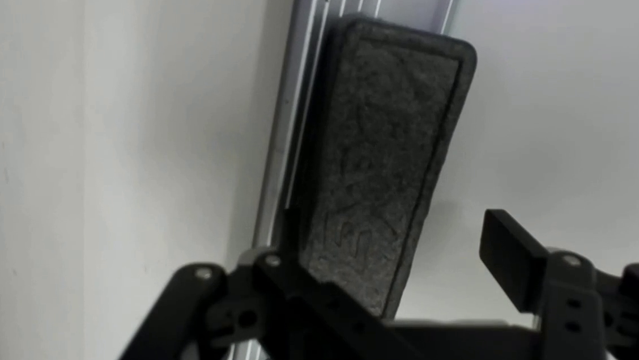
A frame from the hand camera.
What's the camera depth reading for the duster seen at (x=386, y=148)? 15.9 cm
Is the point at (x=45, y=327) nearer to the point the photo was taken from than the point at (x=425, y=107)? nope
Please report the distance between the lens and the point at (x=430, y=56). 14.9 cm
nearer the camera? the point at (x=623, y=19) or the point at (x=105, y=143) the point at (x=623, y=19)
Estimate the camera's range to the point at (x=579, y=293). 9.8 cm
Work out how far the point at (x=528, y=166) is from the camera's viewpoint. 18.9 cm
